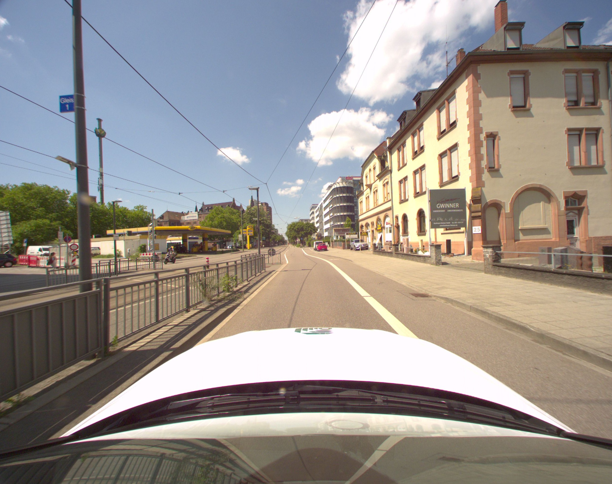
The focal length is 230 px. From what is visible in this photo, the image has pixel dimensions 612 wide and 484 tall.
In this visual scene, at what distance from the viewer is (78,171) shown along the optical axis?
2.74 metres

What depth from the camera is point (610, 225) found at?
13020 millimetres

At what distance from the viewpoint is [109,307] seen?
9.71 feet

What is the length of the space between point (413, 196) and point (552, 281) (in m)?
15.3

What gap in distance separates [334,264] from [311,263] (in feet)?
7.62

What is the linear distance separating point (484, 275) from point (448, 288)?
2.32 metres

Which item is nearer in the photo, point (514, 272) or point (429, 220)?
point (514, 272)

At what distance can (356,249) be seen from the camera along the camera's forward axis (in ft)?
107

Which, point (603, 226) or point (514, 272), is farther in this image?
point (603, 226)

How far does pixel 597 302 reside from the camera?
4.43 metres

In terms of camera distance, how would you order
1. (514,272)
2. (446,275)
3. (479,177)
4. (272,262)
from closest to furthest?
(514,272) → (446,275) → (479,177) → (272,262)

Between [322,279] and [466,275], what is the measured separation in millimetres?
5274

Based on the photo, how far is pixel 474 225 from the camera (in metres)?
12.6

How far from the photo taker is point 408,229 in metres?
22.1

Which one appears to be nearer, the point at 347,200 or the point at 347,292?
the point at 347,292

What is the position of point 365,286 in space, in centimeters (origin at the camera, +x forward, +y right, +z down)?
(782, 190, 153)

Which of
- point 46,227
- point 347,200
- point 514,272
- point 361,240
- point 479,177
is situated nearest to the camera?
point 514,272

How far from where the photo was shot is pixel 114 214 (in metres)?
72.3

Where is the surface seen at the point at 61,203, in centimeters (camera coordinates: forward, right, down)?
(5984, -6505, -964)

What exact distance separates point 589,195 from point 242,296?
19460mm

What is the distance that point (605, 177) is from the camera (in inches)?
515

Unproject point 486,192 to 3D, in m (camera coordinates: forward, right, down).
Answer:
(12.89, 9.92, -2.66)

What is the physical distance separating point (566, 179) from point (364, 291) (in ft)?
49.5
